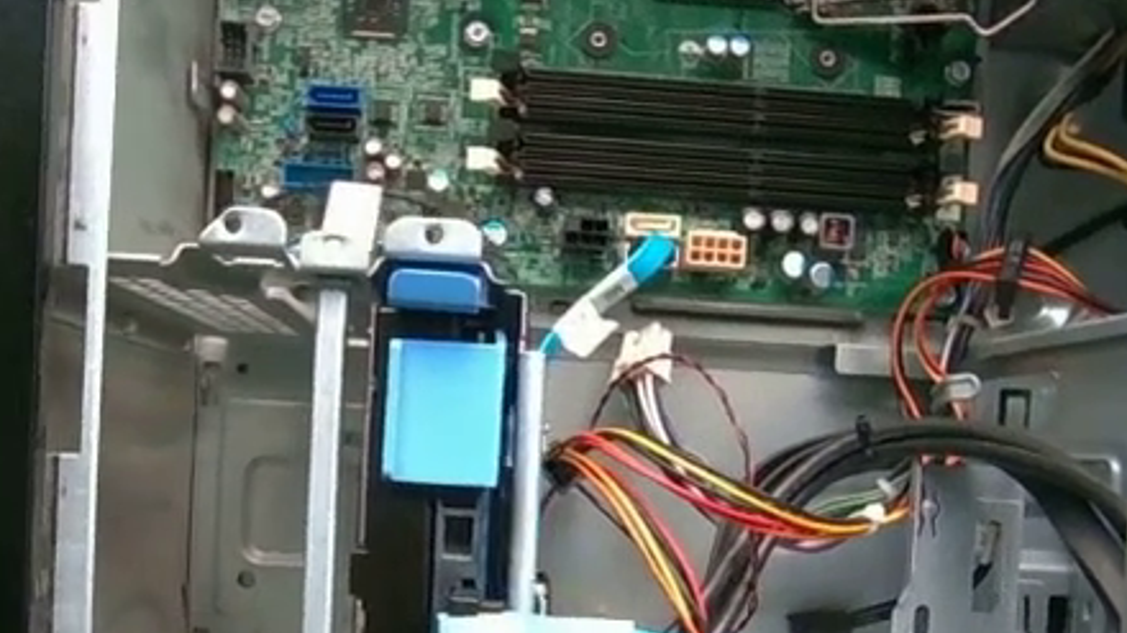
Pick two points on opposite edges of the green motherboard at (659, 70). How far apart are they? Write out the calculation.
Real size ≈ 24.1 cm
Edge pixels: (221, 48), (968, 86)
Size in the image = √((968 − 221)² + (86 − 48)²) = 748 px
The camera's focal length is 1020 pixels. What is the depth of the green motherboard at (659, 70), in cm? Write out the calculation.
Depth = focal length × real size / size in the image = 1020 × 24.1 / 748 = 32.9 cm
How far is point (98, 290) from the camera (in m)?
0.173
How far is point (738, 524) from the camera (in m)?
0.282
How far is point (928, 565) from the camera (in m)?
0.293
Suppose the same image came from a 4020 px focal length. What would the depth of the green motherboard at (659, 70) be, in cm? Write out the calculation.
Depth = focal length × real size / size in the image = 4020 × 24.1 / 748 = 129.5 cm
